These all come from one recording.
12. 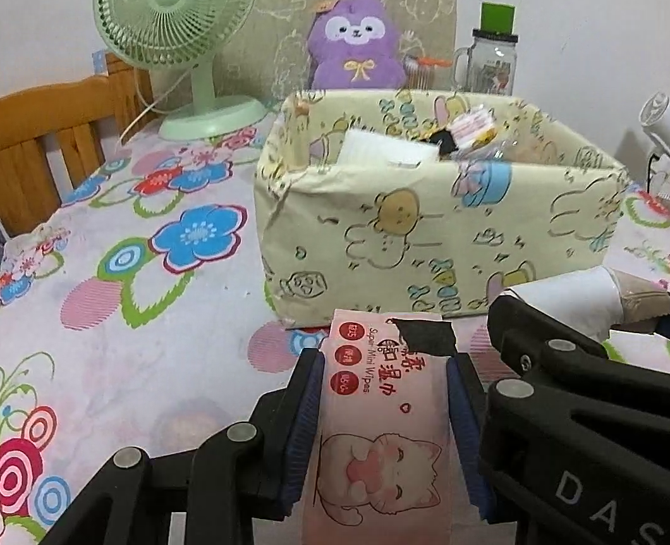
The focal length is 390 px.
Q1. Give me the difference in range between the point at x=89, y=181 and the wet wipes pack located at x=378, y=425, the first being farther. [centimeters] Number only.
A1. 32.0

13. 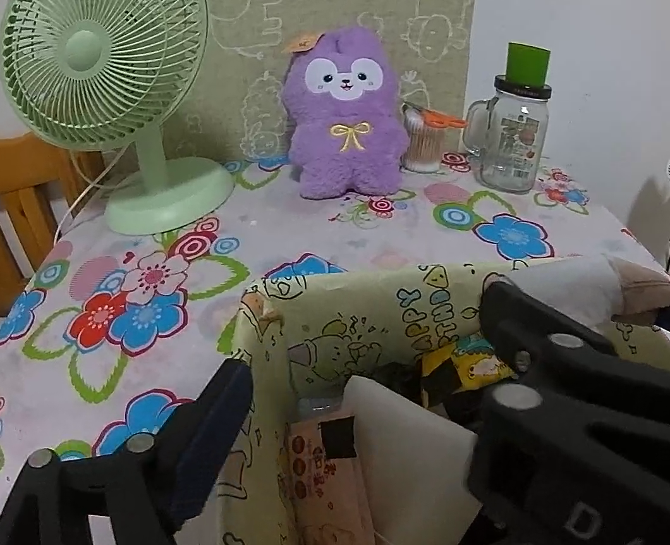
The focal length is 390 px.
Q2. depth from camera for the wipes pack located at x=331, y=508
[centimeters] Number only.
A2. 13.9

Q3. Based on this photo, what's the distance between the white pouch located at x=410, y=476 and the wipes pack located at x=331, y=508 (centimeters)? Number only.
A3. 3.7

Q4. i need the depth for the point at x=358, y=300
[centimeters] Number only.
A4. 17.9

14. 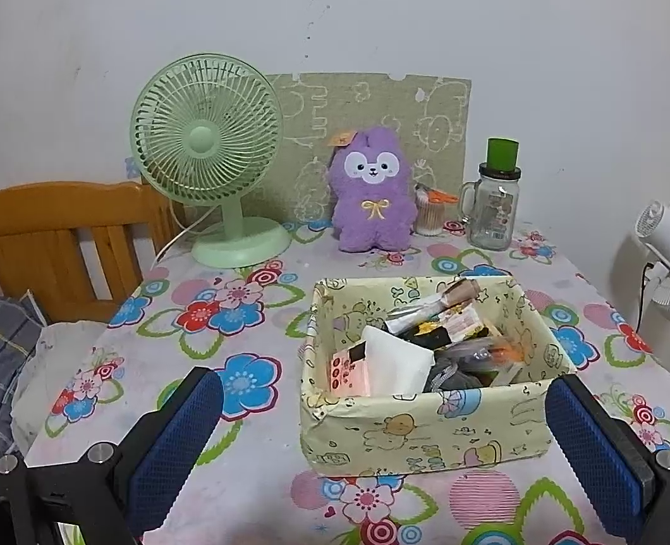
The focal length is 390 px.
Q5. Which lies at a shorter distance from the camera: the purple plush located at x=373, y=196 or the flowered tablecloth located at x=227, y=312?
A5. flowered tablecloth

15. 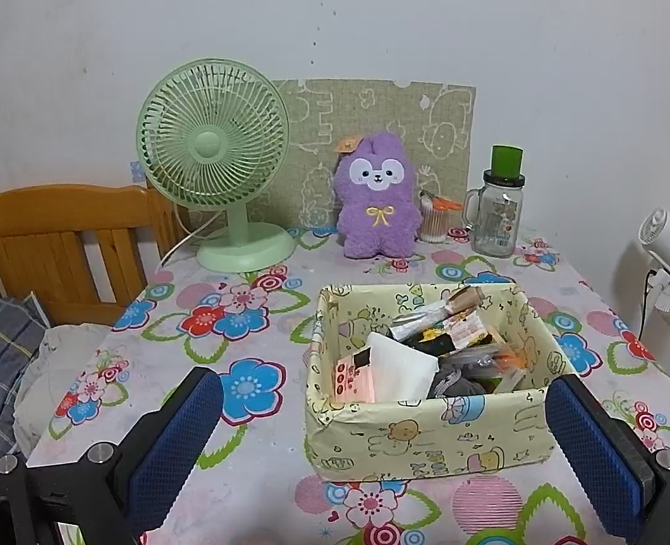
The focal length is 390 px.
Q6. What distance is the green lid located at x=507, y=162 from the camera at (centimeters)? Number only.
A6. 56.1

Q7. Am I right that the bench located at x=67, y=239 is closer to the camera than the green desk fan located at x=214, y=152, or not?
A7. Nope.

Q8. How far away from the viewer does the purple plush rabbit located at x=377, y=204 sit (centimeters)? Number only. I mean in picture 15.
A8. 61.3

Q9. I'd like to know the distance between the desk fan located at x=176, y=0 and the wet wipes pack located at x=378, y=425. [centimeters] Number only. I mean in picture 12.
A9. 47.6

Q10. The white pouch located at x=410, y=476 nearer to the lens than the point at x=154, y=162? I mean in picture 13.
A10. Yep.

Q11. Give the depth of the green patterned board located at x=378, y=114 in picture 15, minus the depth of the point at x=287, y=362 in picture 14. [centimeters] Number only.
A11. 25.3

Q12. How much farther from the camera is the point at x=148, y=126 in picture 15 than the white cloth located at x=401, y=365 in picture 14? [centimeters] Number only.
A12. 16.4

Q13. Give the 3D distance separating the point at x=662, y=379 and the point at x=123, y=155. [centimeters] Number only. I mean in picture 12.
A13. 59.3

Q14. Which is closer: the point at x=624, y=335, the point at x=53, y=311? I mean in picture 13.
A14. point at x=624, y=335

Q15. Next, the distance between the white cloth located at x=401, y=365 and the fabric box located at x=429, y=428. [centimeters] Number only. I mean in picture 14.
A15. 6.6

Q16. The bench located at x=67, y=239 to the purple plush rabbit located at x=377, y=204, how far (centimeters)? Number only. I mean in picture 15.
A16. 71.4

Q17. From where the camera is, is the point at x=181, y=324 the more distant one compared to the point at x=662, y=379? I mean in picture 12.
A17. Yep.

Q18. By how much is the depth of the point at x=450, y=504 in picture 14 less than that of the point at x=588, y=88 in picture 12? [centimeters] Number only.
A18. 36.6

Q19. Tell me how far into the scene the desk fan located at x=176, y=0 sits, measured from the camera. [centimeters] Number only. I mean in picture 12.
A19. 34.6

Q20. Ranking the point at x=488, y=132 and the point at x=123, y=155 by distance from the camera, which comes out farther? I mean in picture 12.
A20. point at x=123, y=155

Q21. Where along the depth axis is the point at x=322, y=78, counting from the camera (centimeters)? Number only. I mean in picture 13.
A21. 40.4

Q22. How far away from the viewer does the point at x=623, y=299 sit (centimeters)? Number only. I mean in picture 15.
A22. 83.0

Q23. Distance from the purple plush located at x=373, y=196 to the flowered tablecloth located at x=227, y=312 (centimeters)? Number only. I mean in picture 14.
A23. 28.9

